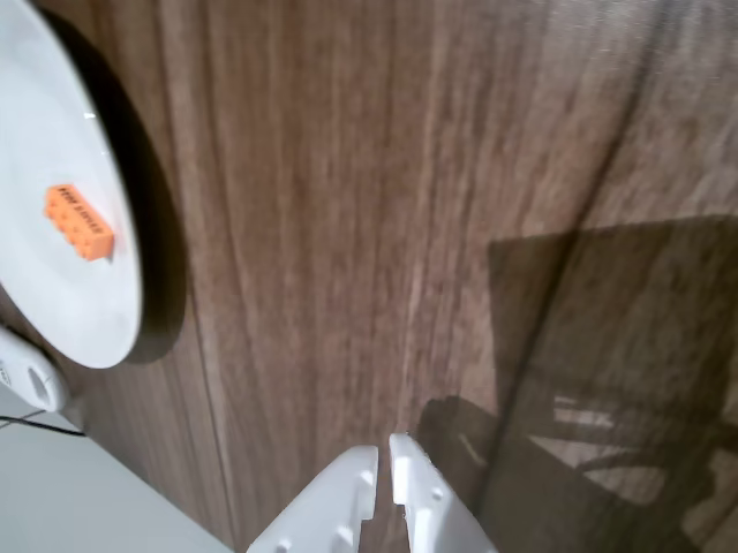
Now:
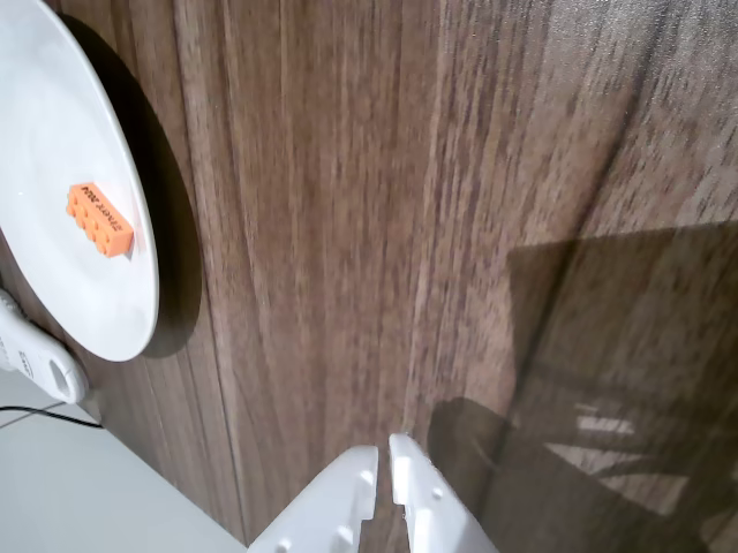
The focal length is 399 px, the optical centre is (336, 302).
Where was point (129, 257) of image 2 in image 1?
[110, 260]
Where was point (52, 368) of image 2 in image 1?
[31, 375]
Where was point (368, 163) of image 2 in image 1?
[360, 162]
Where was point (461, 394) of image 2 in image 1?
[456, 396]
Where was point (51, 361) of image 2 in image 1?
[30, 368]
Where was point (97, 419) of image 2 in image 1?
[79, 427]
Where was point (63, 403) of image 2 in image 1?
[43, 412]
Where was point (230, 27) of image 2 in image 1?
[215, 21]
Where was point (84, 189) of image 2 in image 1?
[61, 190]
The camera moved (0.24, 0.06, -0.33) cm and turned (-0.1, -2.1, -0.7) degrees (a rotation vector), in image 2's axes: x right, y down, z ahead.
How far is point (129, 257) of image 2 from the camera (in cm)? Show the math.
In image 1: (110, 260)
Lens distortion: small
Corrected for the turn = (110, 260) rotated by (0.1, 2.1, 0.7) degrees = (129, 258)
Disparity in y = 258 - 257 = 1 px, too small to triangulate
Depth by eye ≈ 22.0 cm
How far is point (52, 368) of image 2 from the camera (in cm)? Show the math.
In image 1: (31, 375)
Lens distortion: small
Corrected for the turn = (31, 375) rotated by (0.1, 2.1, 0.7) degrees = (53, 369)
Disparity in x = 53 - 52 = 1 px, too small to triangulate
Depth by eye ≈ 38.7 cm
